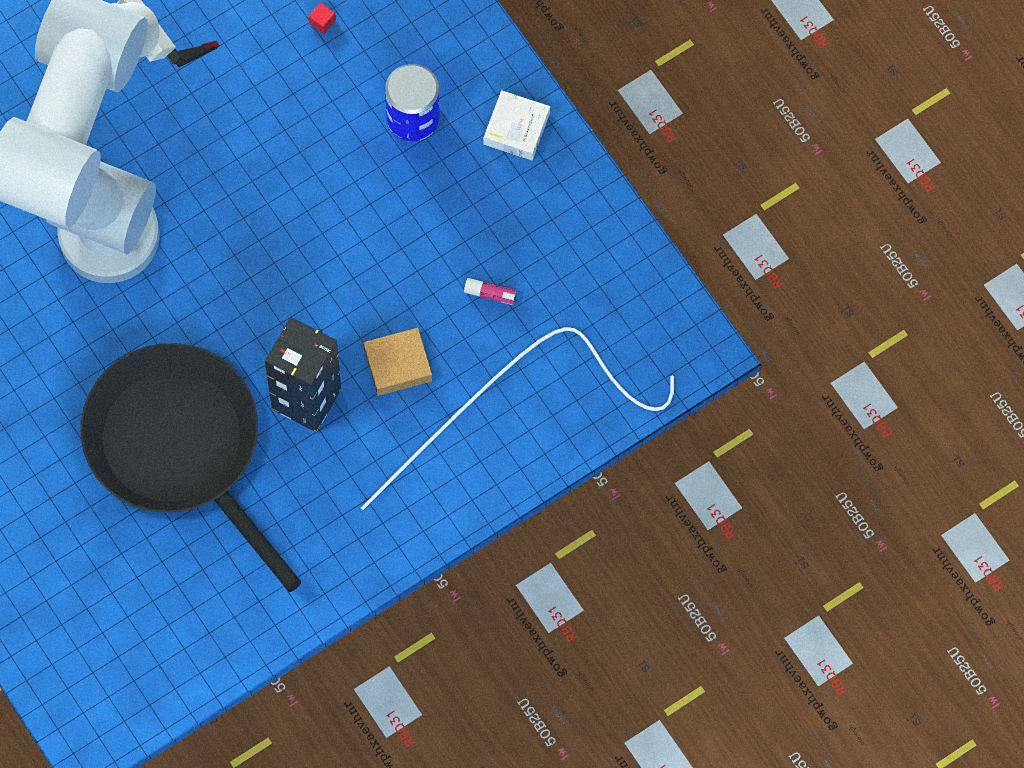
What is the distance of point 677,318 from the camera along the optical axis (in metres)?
5.168

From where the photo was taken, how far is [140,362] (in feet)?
16.752

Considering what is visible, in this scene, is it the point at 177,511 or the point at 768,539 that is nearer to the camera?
the point at 177,511

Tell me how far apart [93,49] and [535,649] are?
4.868 feet

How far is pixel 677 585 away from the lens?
5.949m

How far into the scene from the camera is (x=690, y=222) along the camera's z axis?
614.0 cm

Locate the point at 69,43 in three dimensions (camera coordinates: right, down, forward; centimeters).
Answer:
(-57.1, -44.0, 484.5)

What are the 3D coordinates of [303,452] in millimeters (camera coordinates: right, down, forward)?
(-283, 93, 5099)

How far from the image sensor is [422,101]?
5.143 m

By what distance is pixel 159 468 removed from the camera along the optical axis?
16.682 feet

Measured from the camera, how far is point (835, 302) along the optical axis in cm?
610.1

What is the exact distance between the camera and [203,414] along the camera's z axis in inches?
201.16

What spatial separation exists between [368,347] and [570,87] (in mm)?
1217

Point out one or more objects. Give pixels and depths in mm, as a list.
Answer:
- box [303,374]: 4912 mm
- pan [176,436]: 5099 mm

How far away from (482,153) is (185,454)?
59.8 centimetres

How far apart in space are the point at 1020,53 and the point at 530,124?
1.322 m

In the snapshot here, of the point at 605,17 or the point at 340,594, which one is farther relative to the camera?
the point at 605,17
